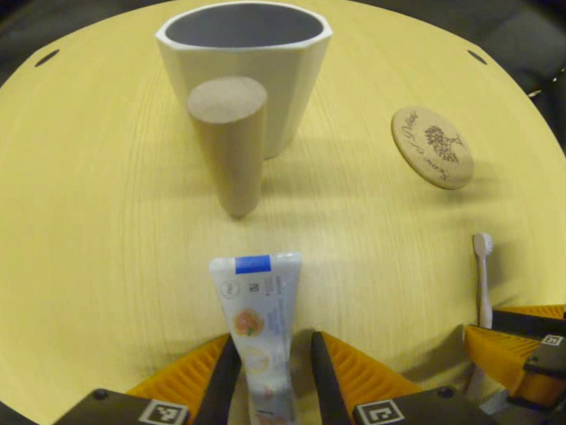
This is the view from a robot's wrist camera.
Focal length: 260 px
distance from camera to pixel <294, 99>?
0.118 meters.

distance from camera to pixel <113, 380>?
0.115 meters.

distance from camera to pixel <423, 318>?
0.152 meters.

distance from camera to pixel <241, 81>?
0.067 meters.

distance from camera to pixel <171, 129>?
0.173 meters.

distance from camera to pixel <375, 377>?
0.084 meters.

